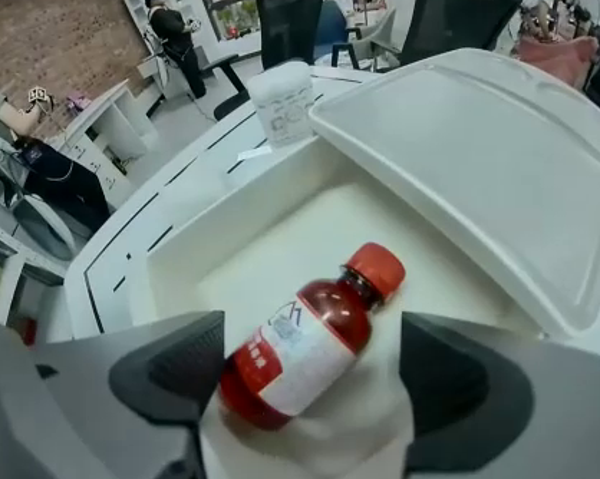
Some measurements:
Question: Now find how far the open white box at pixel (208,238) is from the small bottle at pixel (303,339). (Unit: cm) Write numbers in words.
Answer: Ten centimetres

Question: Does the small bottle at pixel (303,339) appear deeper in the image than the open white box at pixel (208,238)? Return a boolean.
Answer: False

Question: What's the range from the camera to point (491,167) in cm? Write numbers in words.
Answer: Nine centimetres

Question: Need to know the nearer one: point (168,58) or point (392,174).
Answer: Point (392,174)

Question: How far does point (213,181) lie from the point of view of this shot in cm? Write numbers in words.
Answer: Twenty-five centimetres

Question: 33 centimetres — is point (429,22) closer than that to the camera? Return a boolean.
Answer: False

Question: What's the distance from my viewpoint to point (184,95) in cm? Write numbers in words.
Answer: Two hundred sixty-eight centimetres

